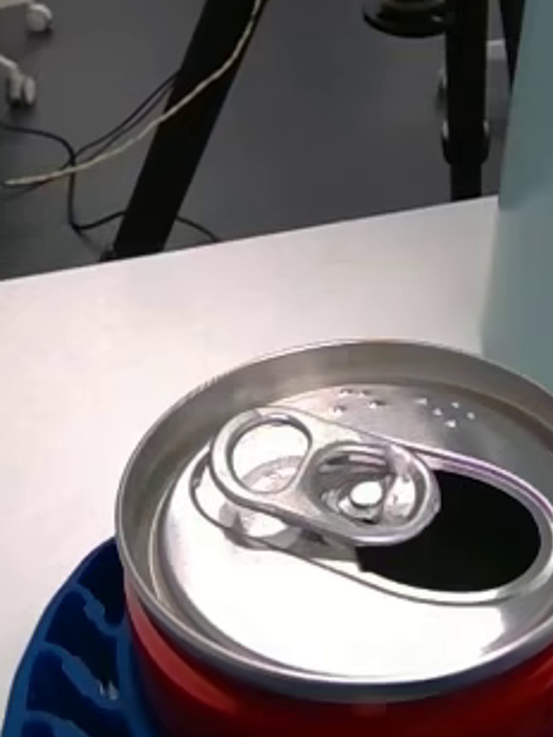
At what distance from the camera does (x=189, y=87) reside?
0.63 metres

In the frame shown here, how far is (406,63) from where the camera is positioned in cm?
221.9

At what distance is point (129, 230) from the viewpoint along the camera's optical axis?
0.75 m

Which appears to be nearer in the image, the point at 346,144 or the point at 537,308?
the point at 537,308

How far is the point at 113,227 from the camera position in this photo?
1.69 m

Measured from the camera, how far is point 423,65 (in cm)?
220.8

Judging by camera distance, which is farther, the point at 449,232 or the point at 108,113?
the point at 108,113

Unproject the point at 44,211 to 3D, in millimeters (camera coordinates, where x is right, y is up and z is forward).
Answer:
(-422, 291, 1740)

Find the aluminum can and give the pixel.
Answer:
(370, 607)

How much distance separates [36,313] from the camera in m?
0.28

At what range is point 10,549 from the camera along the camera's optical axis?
0.23 meters

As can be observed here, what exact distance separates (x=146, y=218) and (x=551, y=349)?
21.85 inches

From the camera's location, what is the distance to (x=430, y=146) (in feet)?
6.35

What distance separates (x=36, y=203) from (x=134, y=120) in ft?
1.09

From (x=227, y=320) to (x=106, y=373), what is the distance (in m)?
0.04

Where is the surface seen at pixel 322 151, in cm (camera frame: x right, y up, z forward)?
(9.6, 45.4, 192.1)

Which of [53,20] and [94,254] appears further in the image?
[53,20]

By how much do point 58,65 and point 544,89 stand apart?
2.14 metres
